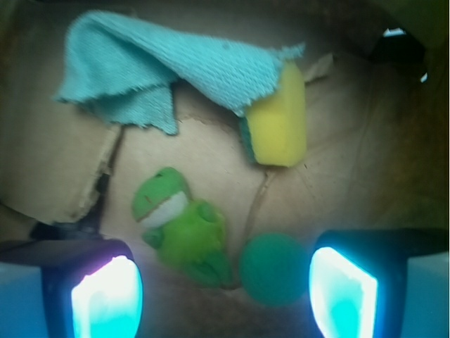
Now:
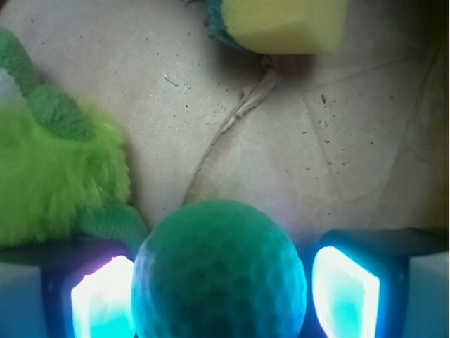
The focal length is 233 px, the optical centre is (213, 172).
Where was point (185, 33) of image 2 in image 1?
[230, 147]
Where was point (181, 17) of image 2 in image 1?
[227, 140]
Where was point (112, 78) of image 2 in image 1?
[199, 177]
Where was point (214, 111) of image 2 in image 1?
[252, 183]
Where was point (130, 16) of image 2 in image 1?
[201, 145]
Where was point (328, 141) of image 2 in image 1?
[311, 186]
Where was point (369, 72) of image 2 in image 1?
[327, 147]
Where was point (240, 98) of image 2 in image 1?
[264, 176]
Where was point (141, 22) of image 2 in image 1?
[208, 147]
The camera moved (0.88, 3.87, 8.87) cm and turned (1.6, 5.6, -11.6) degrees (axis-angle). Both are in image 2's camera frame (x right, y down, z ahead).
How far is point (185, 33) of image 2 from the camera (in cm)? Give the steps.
Match in image 1: (230, 147)
Lens distortion: small
Without the rotation = (230, 147) rotated by (-1.6, -5.6, 11.6) degrees = (211, 155)
Disparity in y = 155 - 33 = 122 px
Pixels from centre = 155 - 172 = -17 px
Depth = (focal length * move down - pixels from centre * move ahead) / disparity = (233 * 3.87 - (-17) * 8.87) / 122 = (901.71 - (-150.79)) / 122 = 1052.5 / 122 = 8.6 cm
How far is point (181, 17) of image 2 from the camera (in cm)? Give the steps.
Match in image 1: (227, 140)
Lens distortion: too large to triangulate
Estimated depth ~ 8.2 cm
